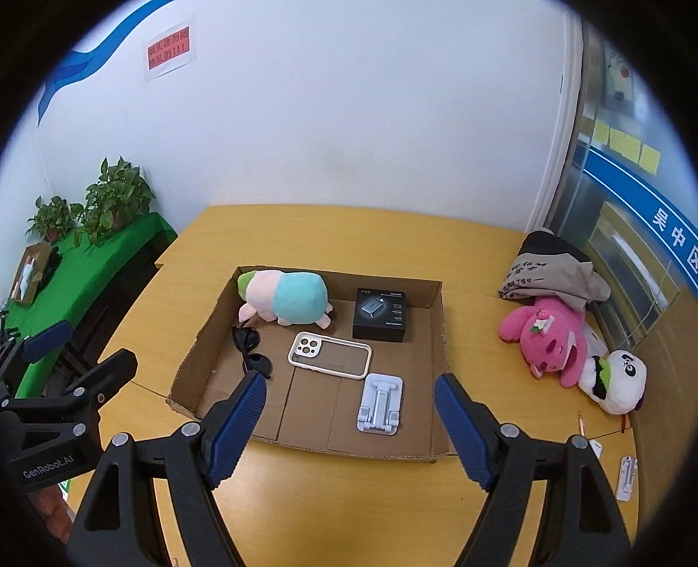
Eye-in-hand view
* **pixel (482, 285)/pixel (514, 467) farther from lens:** pixel (482, 285)
* **depth at pixel (467, 95):** 57.1 cm
* **distance from camera to pixel (398, 517):** 29.9 cm
* **pixel (157, 148) to pixel (384, 357) depth separation:** 27.9 cm
* **Euclidean pixel (157, 148)–pixel (398, 517):** 139.0 cm
* **d(pixel (384, 357), pixel (482, 285)):** 35.4 cm
